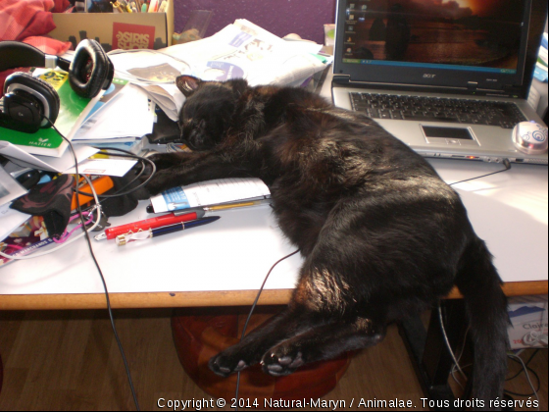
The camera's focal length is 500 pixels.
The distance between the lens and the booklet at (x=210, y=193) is 67.6 centimetres.
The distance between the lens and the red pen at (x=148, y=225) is 61.8 centimetres.
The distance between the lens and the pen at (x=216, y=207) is 66.2 centimetres.
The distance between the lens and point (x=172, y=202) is 65.3 centimetres.
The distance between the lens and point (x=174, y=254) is 59.1 centimetres.
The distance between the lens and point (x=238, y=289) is 55.2 centimetres.
